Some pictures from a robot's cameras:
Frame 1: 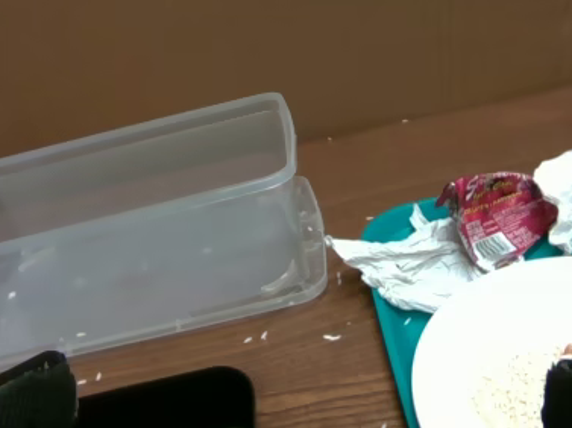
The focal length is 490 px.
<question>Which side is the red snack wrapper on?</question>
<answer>Right</answer>
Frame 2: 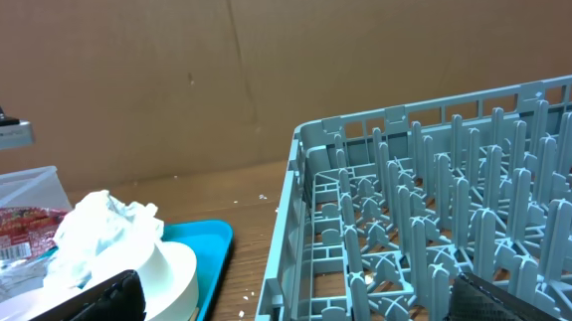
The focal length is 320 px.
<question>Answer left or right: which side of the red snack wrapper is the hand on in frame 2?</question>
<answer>Right</answer>
